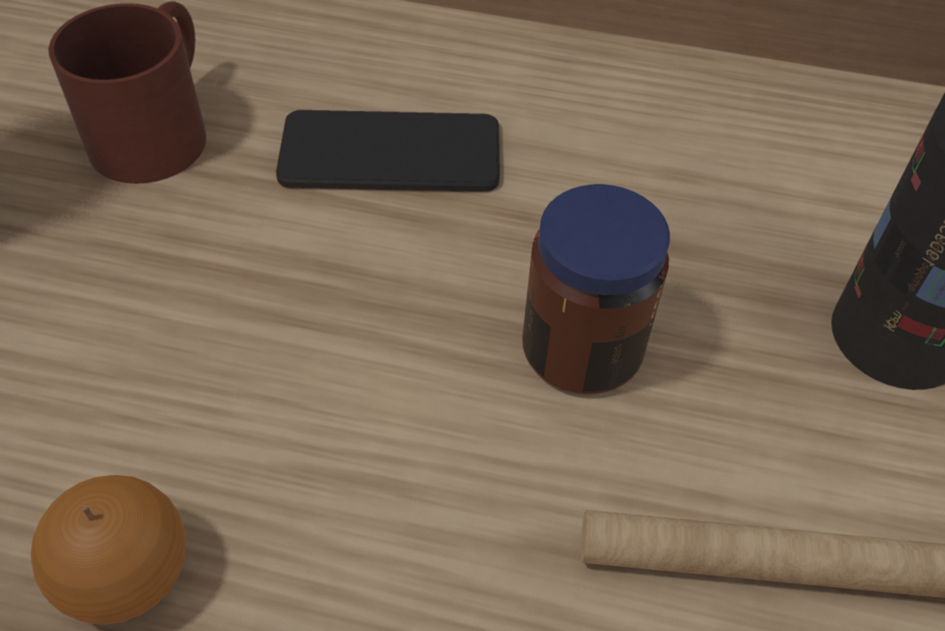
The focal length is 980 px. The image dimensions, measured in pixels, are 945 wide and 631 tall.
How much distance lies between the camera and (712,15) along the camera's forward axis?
5.816 ft

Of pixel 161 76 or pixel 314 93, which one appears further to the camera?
pixel 314 93

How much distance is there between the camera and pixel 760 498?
503 millimetres

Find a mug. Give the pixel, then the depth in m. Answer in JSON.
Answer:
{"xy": [140, 107], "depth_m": 0.585}

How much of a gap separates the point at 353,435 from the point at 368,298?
0.093m

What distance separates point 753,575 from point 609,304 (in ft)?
0.475

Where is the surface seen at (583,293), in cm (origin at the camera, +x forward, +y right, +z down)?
(47.3, 5.4, -1.0)

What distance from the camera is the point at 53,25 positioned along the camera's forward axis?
28.64 inches

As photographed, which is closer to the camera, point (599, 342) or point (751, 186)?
point (599, 342)

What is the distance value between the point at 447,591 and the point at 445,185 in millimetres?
266

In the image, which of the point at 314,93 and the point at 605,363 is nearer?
the point at 605,363

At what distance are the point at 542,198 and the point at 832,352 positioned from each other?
20.0cm

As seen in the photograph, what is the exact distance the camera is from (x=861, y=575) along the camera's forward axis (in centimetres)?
45.7

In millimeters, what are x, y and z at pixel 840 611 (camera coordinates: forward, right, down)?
(467, 175, 141)

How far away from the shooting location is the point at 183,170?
0.637 meters

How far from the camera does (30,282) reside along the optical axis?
0.578 metres

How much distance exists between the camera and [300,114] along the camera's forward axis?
66.1 centimetres

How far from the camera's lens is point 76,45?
61.1 centimetres
